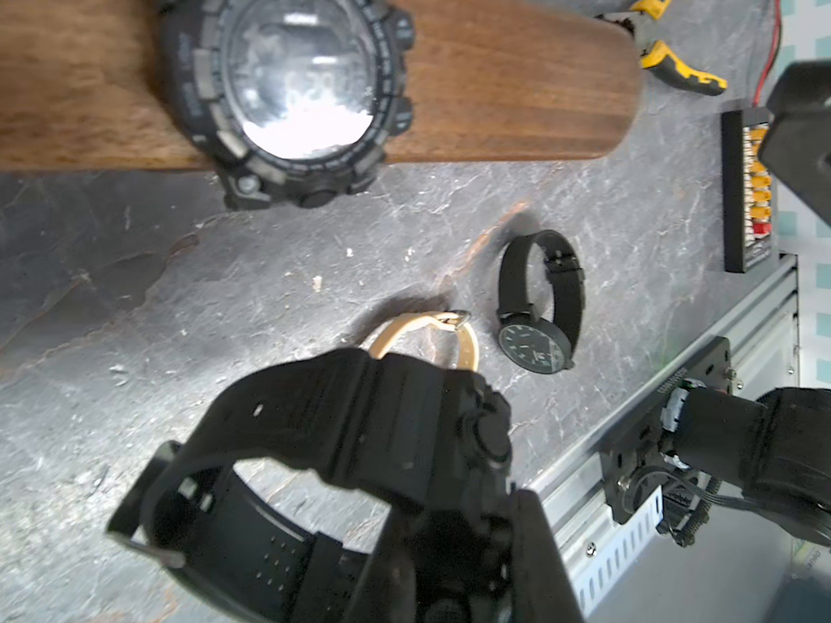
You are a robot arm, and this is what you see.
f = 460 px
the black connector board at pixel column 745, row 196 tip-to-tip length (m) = 0.137
